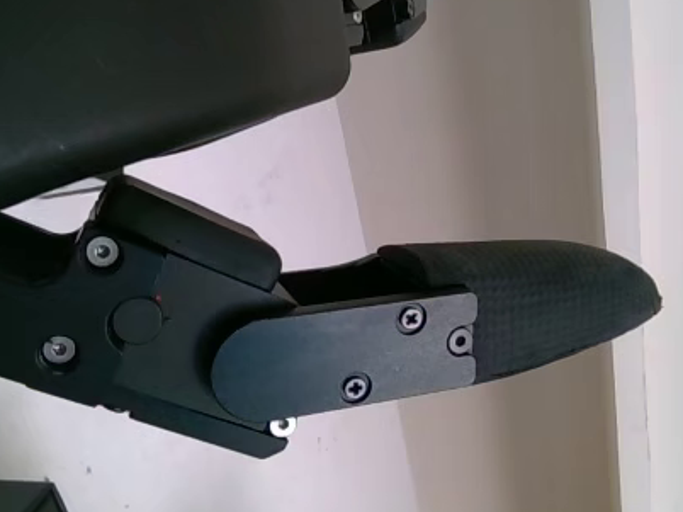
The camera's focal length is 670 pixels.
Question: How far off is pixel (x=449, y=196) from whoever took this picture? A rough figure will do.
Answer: 62cm

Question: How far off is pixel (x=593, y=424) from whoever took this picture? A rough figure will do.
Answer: 69cm

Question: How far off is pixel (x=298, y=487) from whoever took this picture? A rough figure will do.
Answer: 46cm

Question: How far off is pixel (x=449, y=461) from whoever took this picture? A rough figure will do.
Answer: 74cm

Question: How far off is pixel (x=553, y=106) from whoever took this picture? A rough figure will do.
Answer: 57cm

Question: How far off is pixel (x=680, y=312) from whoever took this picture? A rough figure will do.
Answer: 69cm

